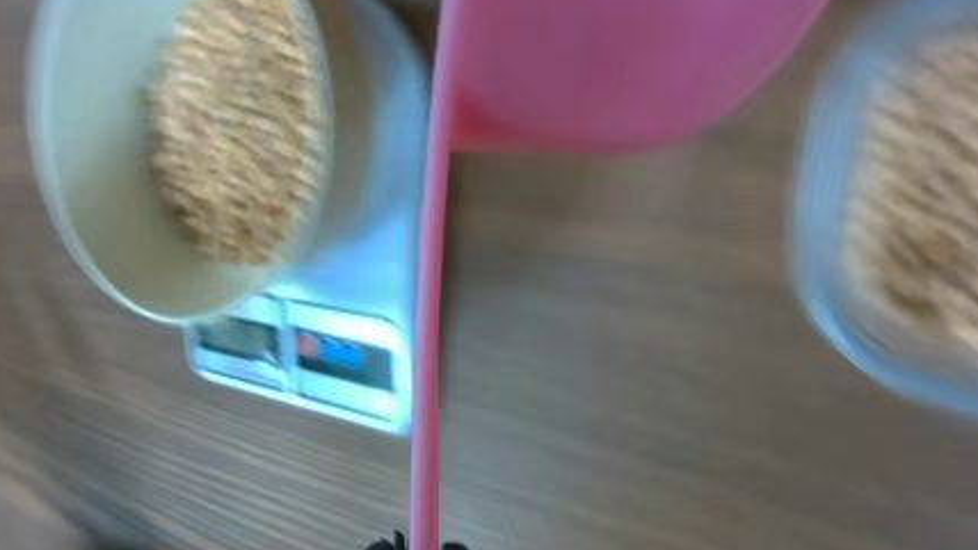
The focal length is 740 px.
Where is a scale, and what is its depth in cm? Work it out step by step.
Pixel: (307, 345)
Edge pixels: (290, 401), (399, 24)
Apparent size = √((399 - 290)² + (401 - 24)²) = 392 px
Real size ≈ 20.0 cm
Distance from the camera = focal length · real size / apparent size = 740 · 20.0 / 392 = 37.8 cm
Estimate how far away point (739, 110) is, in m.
0.280
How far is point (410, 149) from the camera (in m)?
0.331
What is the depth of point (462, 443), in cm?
36.8
